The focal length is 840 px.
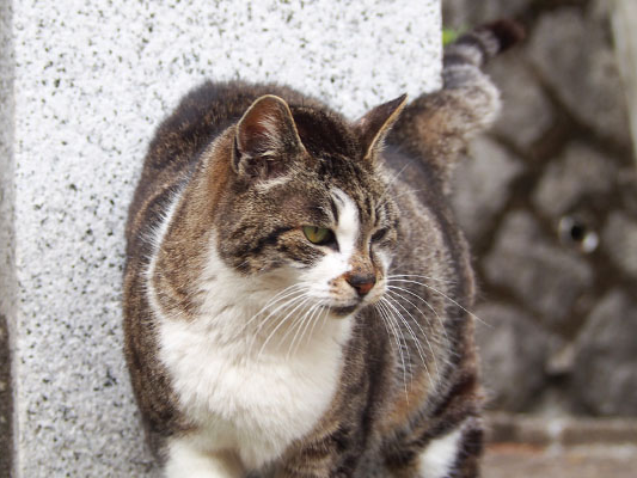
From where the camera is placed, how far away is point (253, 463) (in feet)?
6.90

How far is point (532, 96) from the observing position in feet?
15.1

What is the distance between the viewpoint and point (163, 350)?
2020mm

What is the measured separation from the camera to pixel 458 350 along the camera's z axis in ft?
8.73

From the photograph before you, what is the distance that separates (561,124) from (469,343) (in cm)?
231

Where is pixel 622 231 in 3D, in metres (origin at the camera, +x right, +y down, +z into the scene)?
(1.69, -0.04, 4.67)

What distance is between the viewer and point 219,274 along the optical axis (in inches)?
77.0

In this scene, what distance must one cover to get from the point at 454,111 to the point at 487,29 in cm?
40

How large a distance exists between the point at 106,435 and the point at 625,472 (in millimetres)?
2657

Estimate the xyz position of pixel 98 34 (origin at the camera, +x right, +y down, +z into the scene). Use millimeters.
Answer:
(-644, -601, 2474)

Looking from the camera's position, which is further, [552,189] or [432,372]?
[552,189]

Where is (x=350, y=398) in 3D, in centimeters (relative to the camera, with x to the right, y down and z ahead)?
(8, 40, 213)

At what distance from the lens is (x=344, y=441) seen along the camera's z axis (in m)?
2.13

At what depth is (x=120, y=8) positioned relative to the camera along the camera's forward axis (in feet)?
8.16

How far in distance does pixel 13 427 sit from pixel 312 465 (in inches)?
36.5

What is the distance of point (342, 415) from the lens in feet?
6.93

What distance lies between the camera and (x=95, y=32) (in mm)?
2470

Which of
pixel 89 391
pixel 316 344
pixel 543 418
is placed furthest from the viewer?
pixel 543 418

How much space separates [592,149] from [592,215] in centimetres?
36

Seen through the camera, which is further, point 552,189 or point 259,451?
point 552,189

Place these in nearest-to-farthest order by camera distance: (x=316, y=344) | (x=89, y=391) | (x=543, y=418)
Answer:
(x=316, y=344) < (x=89, y=391) < (x=543, y=418)

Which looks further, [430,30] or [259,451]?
[430,30]

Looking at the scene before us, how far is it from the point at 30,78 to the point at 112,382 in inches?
35.9
